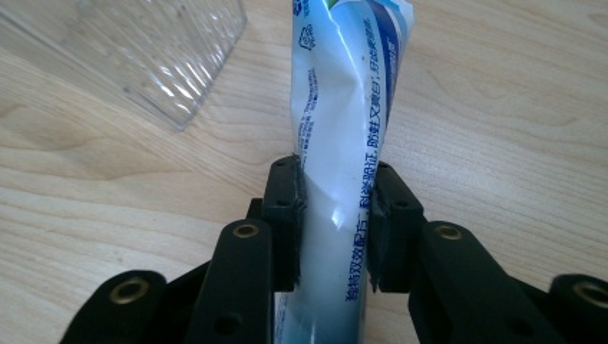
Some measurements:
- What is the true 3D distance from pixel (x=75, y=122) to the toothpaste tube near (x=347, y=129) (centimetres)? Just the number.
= 16.8
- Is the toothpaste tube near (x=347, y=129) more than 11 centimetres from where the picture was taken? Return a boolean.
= false
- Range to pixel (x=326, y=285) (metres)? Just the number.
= 0.085
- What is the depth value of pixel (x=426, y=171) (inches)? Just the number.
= 6.1
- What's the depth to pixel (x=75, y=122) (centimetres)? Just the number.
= 17.3
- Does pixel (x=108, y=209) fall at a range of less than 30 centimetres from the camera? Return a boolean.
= true
